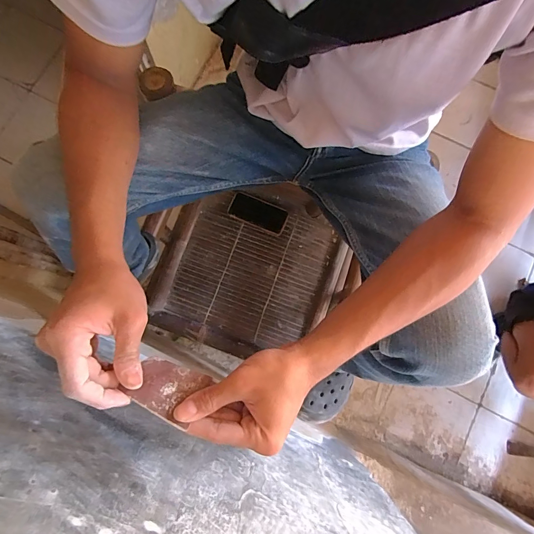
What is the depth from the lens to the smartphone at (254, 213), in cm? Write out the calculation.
Edges: (231, 201), (285, 224)
True size across the line of sight ≈ 16.9 cm
Apparent size = √((285 - 231)² + (224 - 201)²) = 59 px
Focal length ≈ 340 px
Depth = focal length × true size / apparent size = 340 × 16.9 / 59 = 97.4 cm
